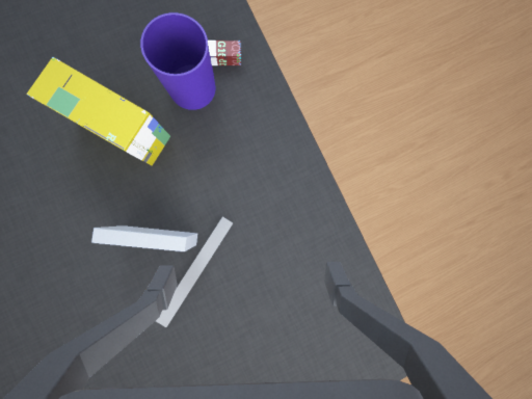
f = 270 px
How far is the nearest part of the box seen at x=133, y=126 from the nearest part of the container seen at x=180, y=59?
4.5 cm
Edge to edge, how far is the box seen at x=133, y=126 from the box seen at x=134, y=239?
9.3 cm
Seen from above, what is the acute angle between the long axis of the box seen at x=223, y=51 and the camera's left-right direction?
2 deg
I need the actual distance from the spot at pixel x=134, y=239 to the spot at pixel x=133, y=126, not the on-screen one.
13.3 cm
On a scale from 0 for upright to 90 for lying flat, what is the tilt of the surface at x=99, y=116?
90 deg
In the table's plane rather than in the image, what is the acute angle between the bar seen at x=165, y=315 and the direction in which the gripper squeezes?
57 deg
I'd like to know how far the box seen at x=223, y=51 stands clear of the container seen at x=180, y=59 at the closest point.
0.6 cm
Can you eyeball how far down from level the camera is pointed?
84 deg
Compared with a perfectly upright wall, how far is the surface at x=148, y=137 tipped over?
0 deg
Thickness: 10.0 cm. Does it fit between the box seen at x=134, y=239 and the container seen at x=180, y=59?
yes
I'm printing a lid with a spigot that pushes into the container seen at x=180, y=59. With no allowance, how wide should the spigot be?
7.2 cm
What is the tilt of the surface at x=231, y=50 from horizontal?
2 deg
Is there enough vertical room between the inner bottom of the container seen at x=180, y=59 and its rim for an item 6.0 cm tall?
yes
